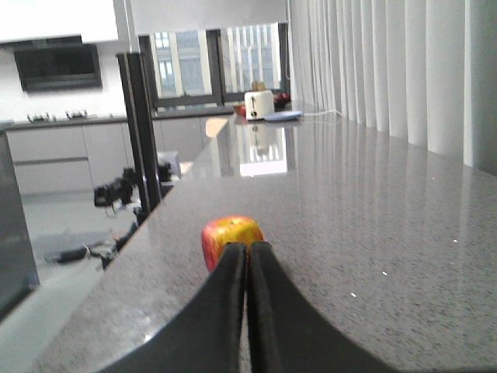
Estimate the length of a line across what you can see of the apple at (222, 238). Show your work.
True size ≈ 6.7 cm
Edges: (201, 251), (255, 220)
Size in pixels = √((255 - 201)² + (251 - 220)²) = 62 px
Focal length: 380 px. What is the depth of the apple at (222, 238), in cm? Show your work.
Distance from the camera = focal length × true size / size in pixels = 380 × 6.7 / 62 = 41.1 cm
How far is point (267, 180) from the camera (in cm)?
86.2
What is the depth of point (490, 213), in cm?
55.3
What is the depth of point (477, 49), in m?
0.77
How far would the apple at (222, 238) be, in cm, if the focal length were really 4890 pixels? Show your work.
Distance from the camera = focal length × true size / size in pixels = 4890 × 6.7 / 62 = 528.4 cm
